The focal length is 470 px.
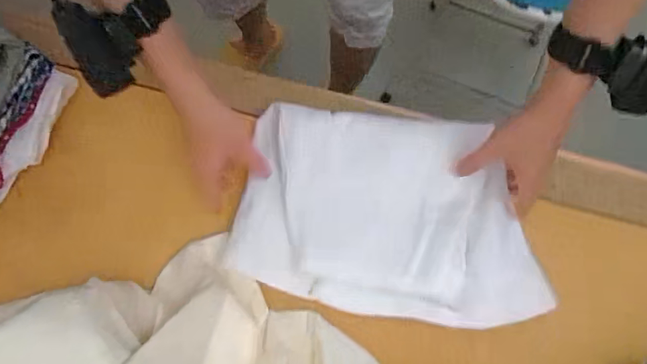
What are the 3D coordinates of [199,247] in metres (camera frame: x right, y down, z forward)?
(-0.140, 0.074, 0.534)

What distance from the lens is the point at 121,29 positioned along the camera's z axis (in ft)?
1.205

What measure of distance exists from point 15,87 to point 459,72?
897 mm

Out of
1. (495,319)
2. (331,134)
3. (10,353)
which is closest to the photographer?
(10,353)

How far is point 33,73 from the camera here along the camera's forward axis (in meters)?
0.532

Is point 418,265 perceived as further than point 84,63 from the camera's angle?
Yes

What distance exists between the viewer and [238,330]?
49.3 cm

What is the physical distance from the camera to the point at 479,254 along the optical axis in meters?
0.514

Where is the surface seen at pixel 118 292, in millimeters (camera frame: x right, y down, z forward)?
(-209, 113, 480)

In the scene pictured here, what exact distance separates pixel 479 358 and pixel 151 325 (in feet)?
1.191

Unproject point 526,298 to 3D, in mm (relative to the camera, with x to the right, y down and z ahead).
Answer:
(219, 126, 508)

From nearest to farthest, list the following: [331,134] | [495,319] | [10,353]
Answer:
1. [10,353]
2. [495,319]
3. [331,134]

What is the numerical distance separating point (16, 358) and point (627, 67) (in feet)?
1.896

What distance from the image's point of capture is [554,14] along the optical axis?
67.8 centimetres

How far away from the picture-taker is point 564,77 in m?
0.398

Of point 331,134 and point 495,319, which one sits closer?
point 495,319

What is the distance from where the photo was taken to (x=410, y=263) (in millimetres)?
488

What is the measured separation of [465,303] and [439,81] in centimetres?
72.7

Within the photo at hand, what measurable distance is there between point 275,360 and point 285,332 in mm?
30

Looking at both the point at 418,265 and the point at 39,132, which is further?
the point at 39,132

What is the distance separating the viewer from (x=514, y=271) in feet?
1.692

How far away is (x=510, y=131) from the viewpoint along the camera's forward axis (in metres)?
0.455

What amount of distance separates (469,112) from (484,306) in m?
0.671
